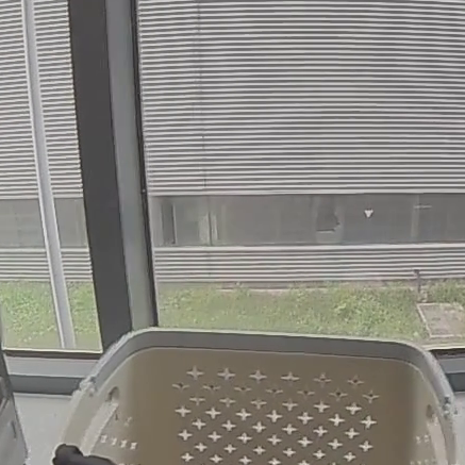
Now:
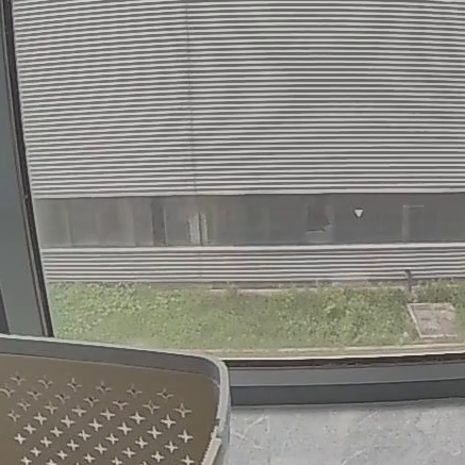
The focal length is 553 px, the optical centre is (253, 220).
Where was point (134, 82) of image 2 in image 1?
[263, 77]
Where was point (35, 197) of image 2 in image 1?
[146, 194]
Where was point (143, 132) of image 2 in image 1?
[269, 127]
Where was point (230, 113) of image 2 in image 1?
[356, 110]
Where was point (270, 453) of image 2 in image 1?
hidden
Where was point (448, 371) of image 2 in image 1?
out of view
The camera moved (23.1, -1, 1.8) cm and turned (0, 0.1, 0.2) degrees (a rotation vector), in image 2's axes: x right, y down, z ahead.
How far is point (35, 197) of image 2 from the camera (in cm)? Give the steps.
Same point in image 1: (146, 194)
Lens distortion: too large to triangulate
Depth by eye ~ 103.7 cm
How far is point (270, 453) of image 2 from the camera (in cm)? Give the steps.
Same point in image 1: hidden, so can't triangulate
Depth by eye ~ 96.4 cm
